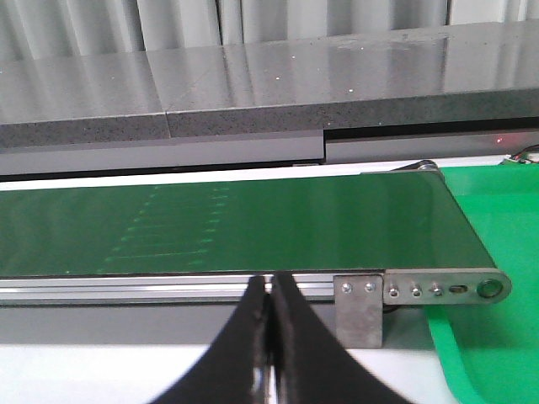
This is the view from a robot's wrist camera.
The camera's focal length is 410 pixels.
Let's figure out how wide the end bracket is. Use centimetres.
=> 3.3
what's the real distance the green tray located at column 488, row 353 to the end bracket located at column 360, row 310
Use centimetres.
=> 9.7
